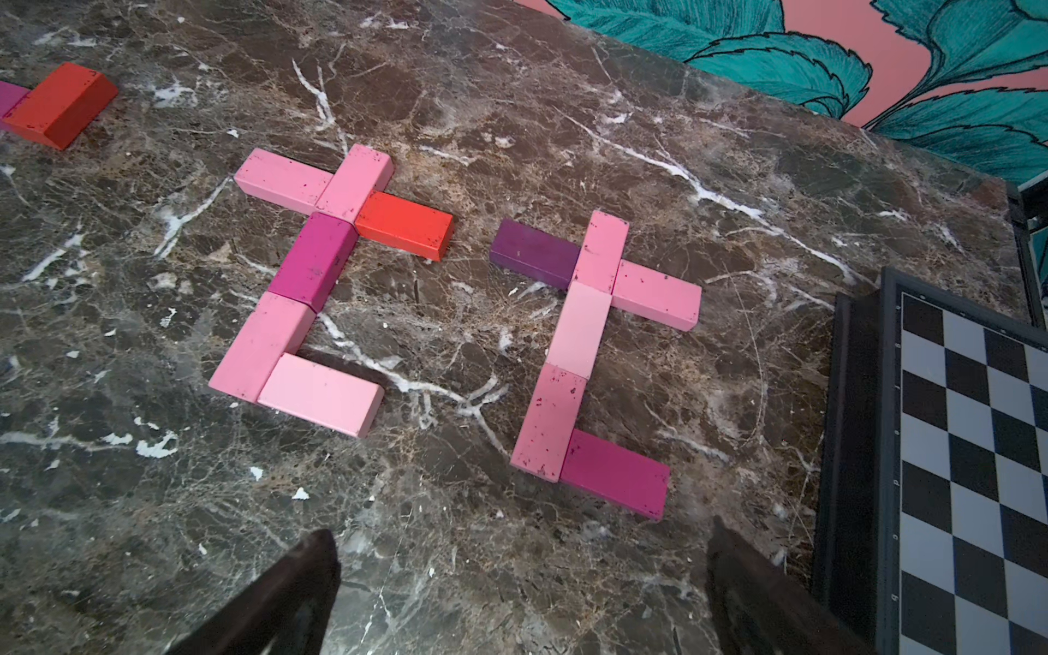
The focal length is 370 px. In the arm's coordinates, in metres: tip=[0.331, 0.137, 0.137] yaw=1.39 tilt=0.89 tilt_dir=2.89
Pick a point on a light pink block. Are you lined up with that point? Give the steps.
Light pink block: pixel (540, 448)
Going straight down, the gripper lands at: (500, 529)
Offset right in the image ≈ 0.021 m
Offset up in the image ≈ 0.039 m
Image right, in the arm's axes = (cos(yaw), sin(yaw)) = (cos(1.39), sin(1.39)) = (0.180, 0.984)
Image up, in the arm's axes = (-sin(yaw), cos(yaw)) = (-0.984, 0.180)
Move = offset right × image right + offset up × image up = 0.021 × (0.180, 0.984) + 0.039 × (-0.984, 0.180) = (-0.035, 0.028) m
Goal = tip + move = (0.331, 0.137) + (-0.035, 0.028) = (0.296, 0.165) m
Length of the move = √((-0.035)² + 0.028²) = 0.045 m
Lined up (within 0.02 m)? 0.045 ≥ 0.02, so no
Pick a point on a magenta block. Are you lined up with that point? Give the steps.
Magenta block: pixel (606, 469)
Going straight down, the gripper lands at: (500, 529)
Offset right in the image ≈ 0.059 m
Offset up in the image ≈ 0.029 m
Image right, in the arm's axes = (cos(yaw), sin(yaw)) = (cos(1.39), sin(1.39)) = (0.180, 0.984)
Image up, in the arm's axes = (-sin(yaw), cos(yaw)) = (-0.984, 0.180)
Move = offset right × image right + offset up × image up = 0.059 × (0.180, 0.984) + 0.029 × (-0.984, 0.180) = (-0.018, 0.063) m
Goal = tip + move = (0.331, 0.137) + (-0.018, 0.063) = (0.313, 0.200) m
Length of the move = √((-0.018)² + 0.063²) = 0.066 m
Lined up (within 0.02 m)? 0.066 ≥ 0.02, so no
